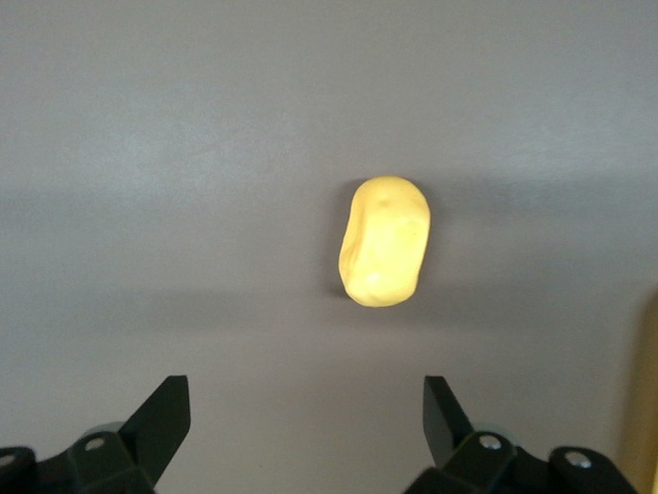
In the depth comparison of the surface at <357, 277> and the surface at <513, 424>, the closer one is the surface at <357, 277>.
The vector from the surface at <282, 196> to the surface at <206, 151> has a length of 0.06 m.
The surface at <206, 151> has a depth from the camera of 0.29 m.
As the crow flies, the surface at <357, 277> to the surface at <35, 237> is 0.25 m.
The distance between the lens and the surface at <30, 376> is 0.33 m.
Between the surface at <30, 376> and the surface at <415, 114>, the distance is 0.37 m.
